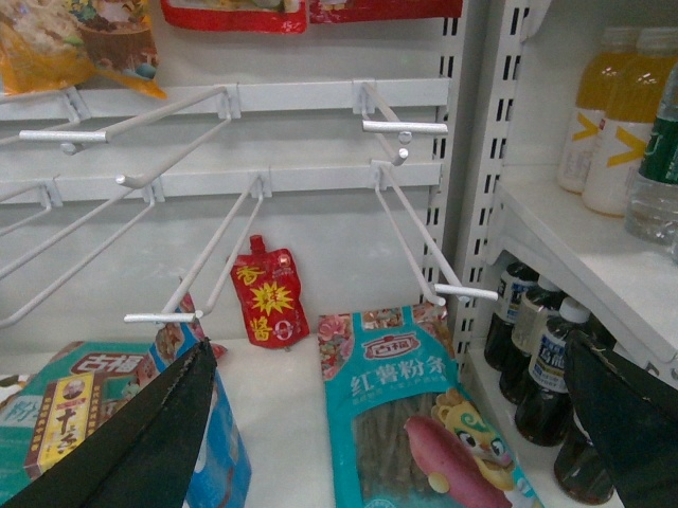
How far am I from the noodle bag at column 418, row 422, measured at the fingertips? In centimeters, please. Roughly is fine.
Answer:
41
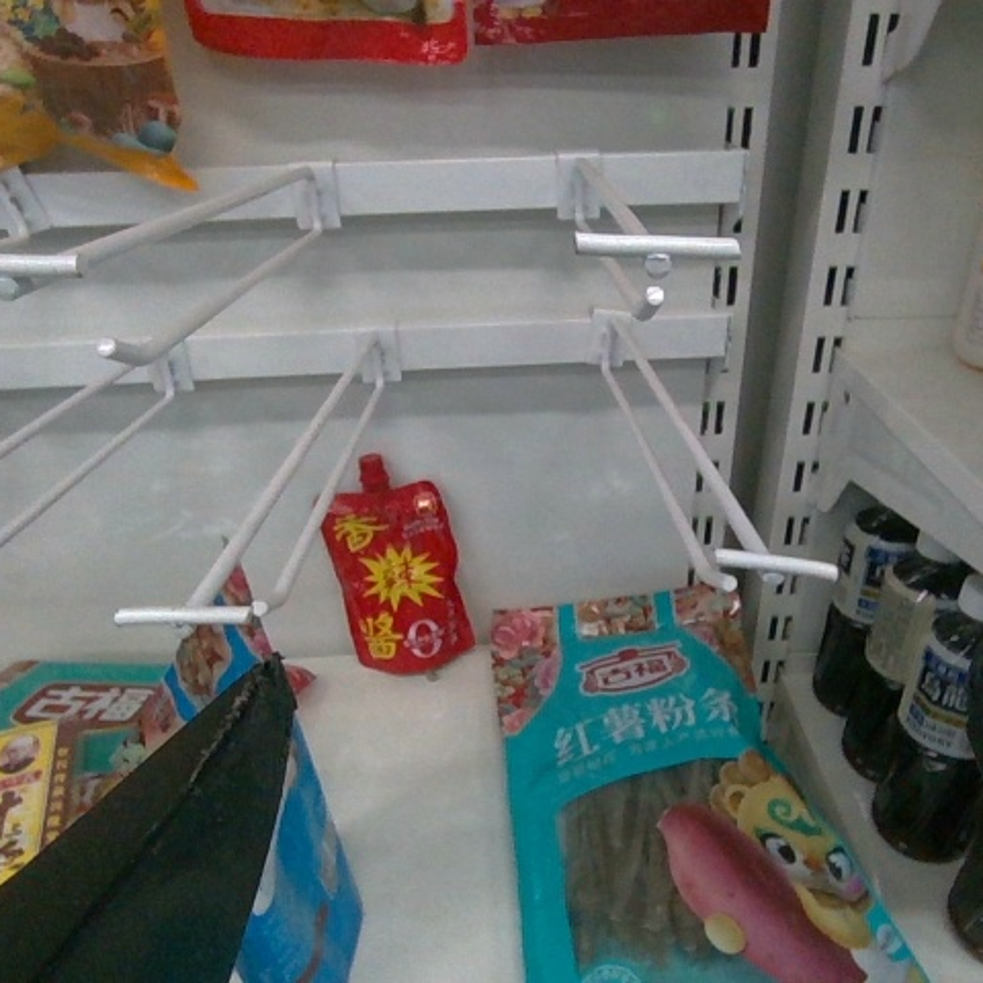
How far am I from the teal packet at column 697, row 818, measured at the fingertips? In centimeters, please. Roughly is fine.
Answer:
41
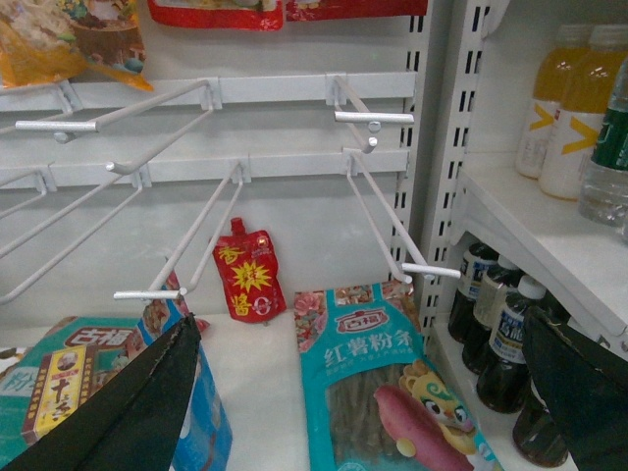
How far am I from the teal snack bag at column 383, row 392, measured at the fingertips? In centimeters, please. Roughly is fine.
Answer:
41
